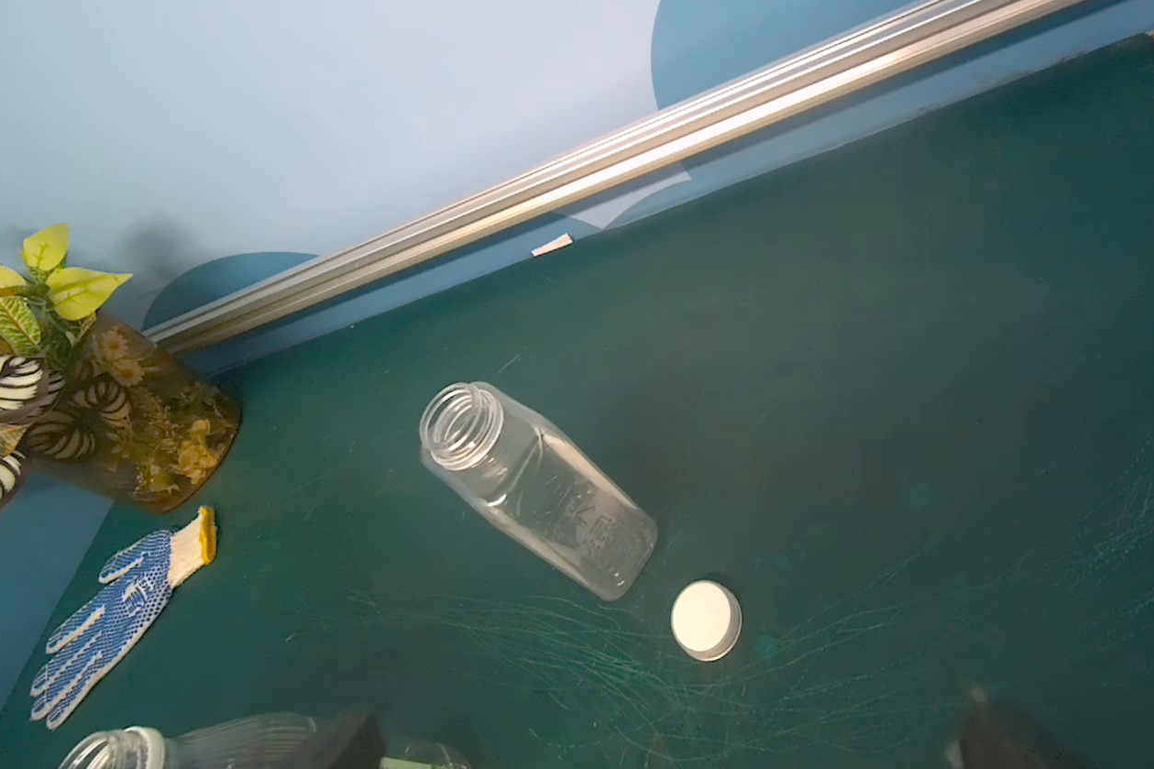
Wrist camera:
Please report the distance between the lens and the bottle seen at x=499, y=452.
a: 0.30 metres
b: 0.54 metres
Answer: a: 0.30 metres
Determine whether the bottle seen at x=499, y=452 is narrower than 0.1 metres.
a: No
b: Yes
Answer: b: Yes
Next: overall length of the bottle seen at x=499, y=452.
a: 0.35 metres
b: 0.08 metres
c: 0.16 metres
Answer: c: 0.16 metres
